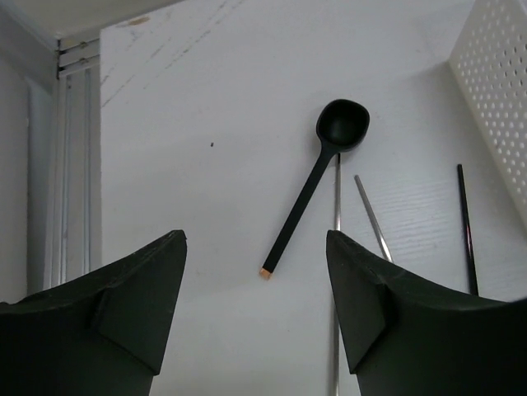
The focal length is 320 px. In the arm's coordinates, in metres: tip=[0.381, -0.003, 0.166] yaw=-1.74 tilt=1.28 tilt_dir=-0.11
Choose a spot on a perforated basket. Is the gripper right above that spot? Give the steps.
Perforated basket: pixel (489, 54)
Where the gripper would land: (293, 282)
Gap right in the image ~ 0.171 m
Gap up in the image ~ 0.162 m
Image right, in the arm's axes = (cos(yaw), sin(yaw)) = (cos(-1.74), sin(-1.74)) = (-0.168, -0.986)
Image up, in the arm's axes = (-sin(yaw), cos(yaw)) = (0.986, -0.168)
Move = gap right * image right + gap up * image up = 0.171 * (-0.168, -0.986) + 0.162 * (0.986, -0.168) = (0.131, -0.196) m
Target = tip + move = (0.381, -0.003) + (0.131, -0.196) = (0.512, -0.199) m
Length of the move = sqrt(0.131**2 + (-0.196)**2) = 0.236 m
Lined up (within 0.02 m)? 0.236 >= 0.02, so no
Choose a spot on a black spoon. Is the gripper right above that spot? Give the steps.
Black spoon: pixel (342, 123)
Where the gripper would land: (293, 282)
Gap right in the image ~ 0.055 m
Gap up in the image ~ 0.141 m
Image right, in the arm's axes = (cos(yaw), sin(yaw)) = (cos(-1.74), sin(-1.74)) = (-0.168, -0.986)
Image up, in the arm's axes = (-sin(yaw), cos(yaw)) = (0.986, -0.168)
Move = gap right * image right + gap up * image up = 0.055 * (-0.168, -0.986) + 0.141 * (0.986, -0.168) = (0.130, -0.078) m
Target = tip + move = (0.381, -0.003) + (0.130, -0.078) = (0.511, -0.081) m
Length of the move = sqrt(0.130**2 + (-0.078)**2) = 0.152 m
Lined up (within 0.02 m)? 0.152 >= 0.02, so no
